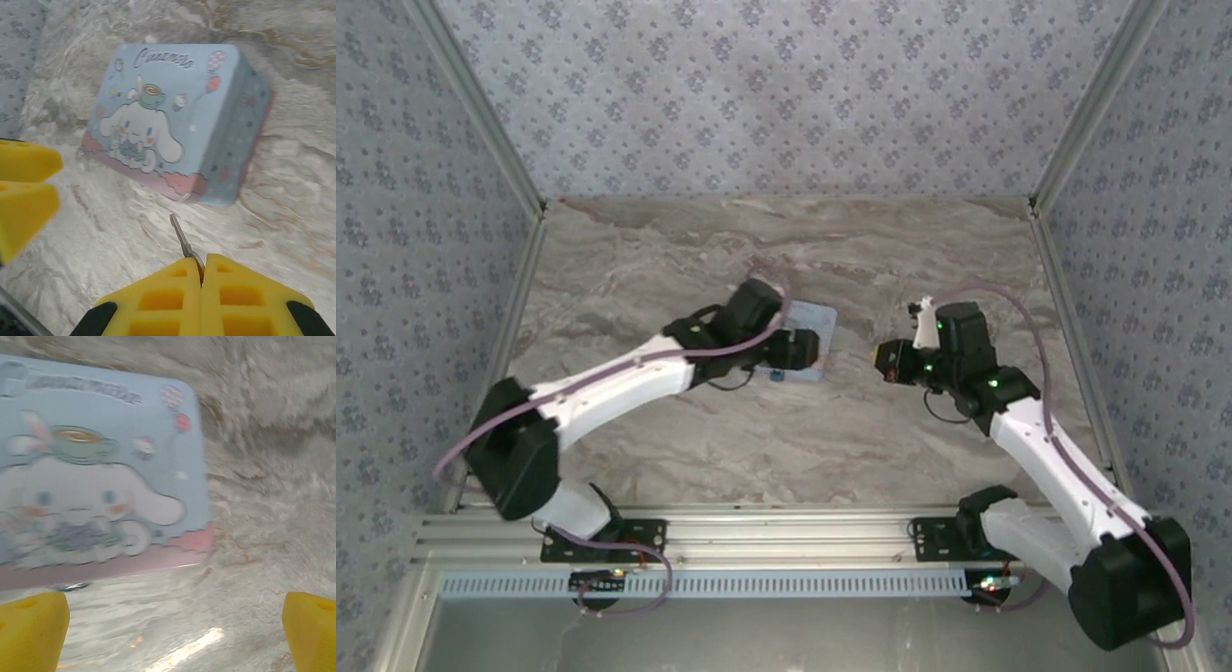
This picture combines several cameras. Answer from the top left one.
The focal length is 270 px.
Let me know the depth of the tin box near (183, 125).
Approx. 8.7 inches
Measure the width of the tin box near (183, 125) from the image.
Approx. 5.0 inches
